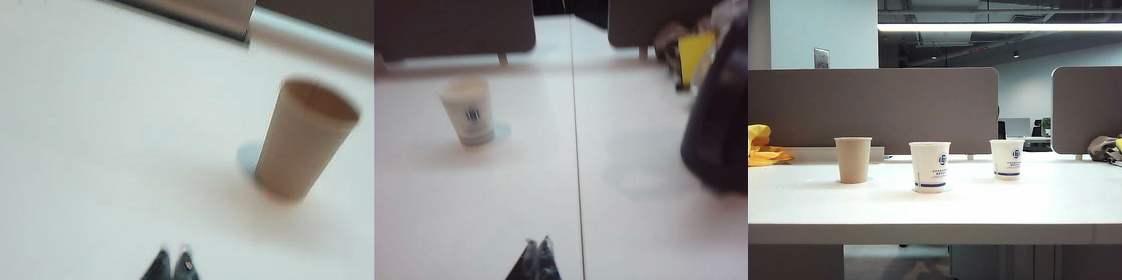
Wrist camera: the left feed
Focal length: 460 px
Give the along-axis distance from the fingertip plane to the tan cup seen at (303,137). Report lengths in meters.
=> 0.243 meters
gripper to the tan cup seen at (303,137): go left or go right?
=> Right
